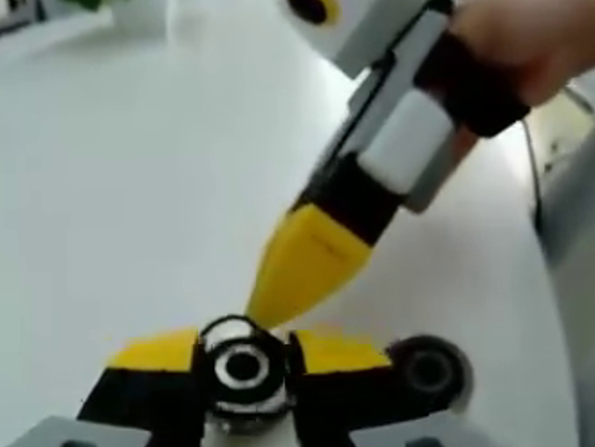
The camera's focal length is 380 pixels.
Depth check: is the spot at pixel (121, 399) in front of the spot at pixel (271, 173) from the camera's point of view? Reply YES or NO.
YES

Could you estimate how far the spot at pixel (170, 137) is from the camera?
30.8 cm

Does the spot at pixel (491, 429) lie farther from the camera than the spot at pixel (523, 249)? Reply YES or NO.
NO

